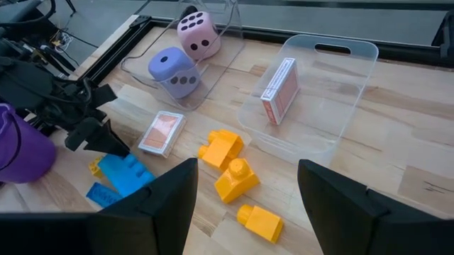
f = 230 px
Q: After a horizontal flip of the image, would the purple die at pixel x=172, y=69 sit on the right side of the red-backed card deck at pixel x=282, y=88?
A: yes
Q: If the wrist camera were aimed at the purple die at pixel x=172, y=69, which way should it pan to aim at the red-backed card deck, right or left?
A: right
